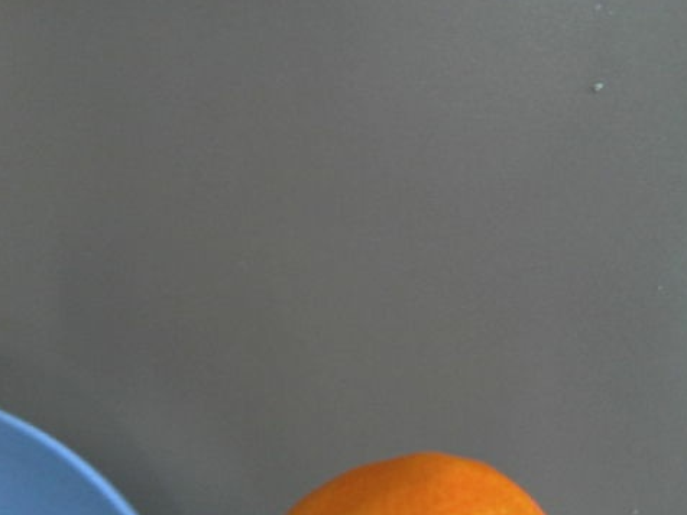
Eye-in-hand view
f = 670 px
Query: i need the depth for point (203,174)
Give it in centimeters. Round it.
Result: 24
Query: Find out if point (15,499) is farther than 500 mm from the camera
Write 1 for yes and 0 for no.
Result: 0
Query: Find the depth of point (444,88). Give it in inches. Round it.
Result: 9
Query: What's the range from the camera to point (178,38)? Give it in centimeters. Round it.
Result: 25
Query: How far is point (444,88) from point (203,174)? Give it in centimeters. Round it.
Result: 9
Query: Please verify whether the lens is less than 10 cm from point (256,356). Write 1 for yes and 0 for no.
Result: 0
